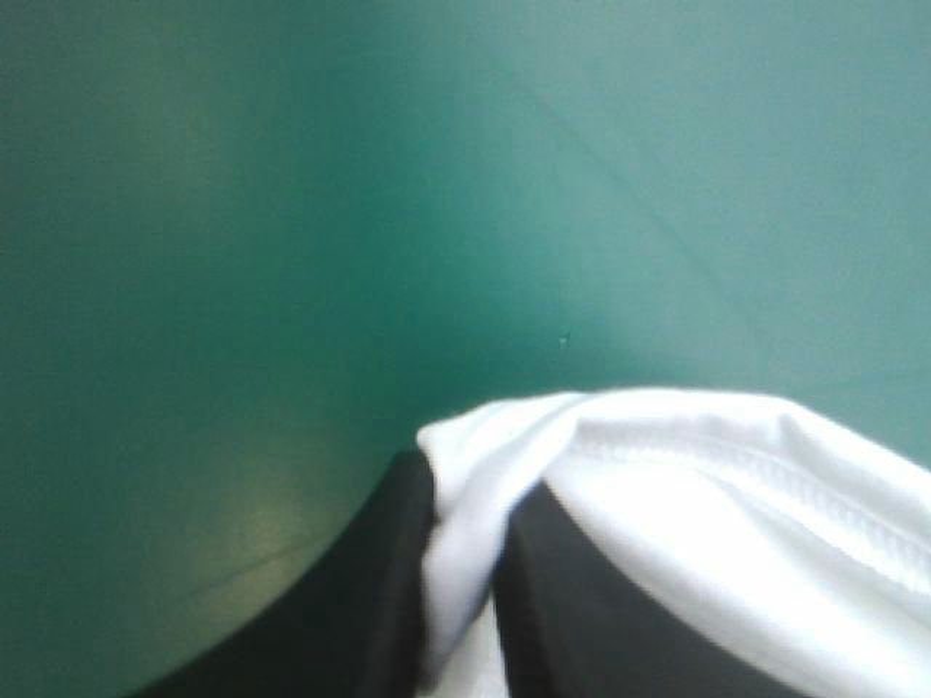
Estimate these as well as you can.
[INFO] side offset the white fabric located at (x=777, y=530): 6.4 centimeters to the right.
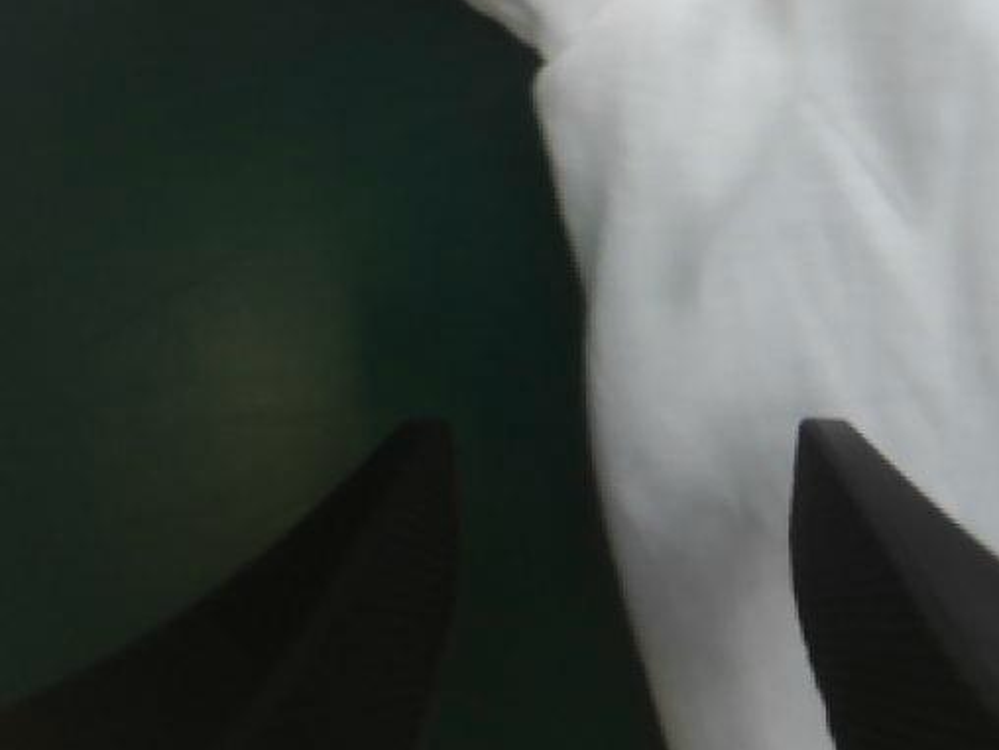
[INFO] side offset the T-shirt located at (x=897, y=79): 3.6 centimeters to the right.
